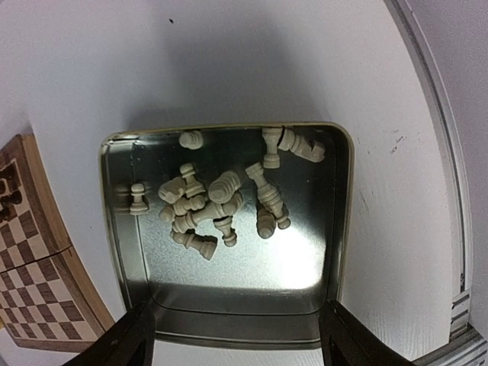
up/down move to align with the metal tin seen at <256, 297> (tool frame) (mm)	down by 120
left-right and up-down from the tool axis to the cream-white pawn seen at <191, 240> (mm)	left by 40 and down by 56
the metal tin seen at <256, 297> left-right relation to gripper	right
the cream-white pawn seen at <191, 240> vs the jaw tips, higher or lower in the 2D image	higher
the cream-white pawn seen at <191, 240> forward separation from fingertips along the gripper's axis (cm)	11.8
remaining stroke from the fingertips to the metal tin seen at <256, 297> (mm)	105
